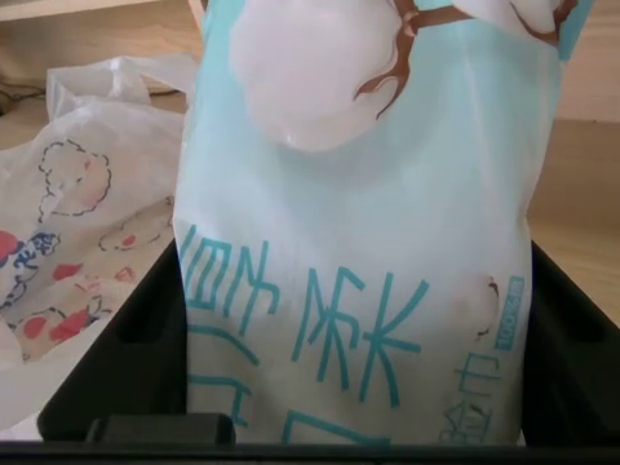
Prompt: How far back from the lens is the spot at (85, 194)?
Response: approx. 35.1cm

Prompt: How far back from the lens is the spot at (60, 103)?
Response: approx. 35.4cm

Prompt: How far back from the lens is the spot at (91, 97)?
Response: approx. 35.1cm

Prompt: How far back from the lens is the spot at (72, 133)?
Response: approx. 35.5cm

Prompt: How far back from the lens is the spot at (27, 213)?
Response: approx. 33.3cm

